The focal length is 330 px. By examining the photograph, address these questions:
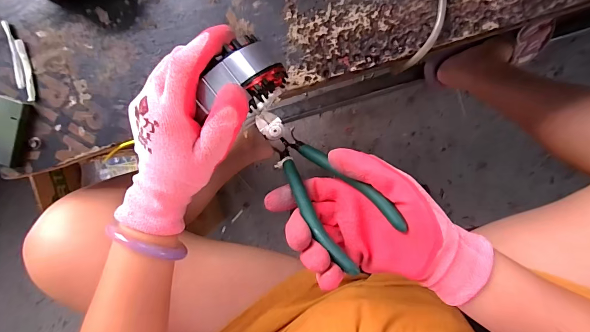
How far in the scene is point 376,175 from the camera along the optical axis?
0.768 feet

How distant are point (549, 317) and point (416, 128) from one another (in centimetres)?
64.2

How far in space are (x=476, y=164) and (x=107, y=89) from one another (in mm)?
820

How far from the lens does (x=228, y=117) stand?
219 mm

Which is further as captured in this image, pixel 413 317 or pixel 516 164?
pixel 516 164

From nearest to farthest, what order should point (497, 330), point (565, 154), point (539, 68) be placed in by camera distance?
point (497, 330)
point (565, 154)
point (539, 68)

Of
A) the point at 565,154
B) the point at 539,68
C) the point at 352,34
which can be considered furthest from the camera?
the point at 539,68

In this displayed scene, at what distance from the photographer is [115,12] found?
1.049ft

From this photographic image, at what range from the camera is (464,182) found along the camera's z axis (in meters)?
0.825

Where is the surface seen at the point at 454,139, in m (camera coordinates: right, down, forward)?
(0.403, -0.067, 0.828)

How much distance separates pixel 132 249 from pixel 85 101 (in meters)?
0.166

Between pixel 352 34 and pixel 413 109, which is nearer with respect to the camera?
pixel 352 34

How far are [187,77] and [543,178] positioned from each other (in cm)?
92.2

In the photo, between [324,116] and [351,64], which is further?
[324,116]

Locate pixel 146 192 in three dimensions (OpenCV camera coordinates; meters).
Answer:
(-0.118, 0.021, 0.261)

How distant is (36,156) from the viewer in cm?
33.9

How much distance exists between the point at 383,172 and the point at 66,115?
0.315m

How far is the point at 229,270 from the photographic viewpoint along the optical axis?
40.6 centimetres

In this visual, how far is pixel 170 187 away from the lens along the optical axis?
256 mm

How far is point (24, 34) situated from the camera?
0.327 metres

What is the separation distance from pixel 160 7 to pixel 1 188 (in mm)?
1083

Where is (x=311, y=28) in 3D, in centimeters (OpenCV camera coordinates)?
(1.5, -12.8, 30.5)

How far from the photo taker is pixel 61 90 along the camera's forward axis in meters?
0.329
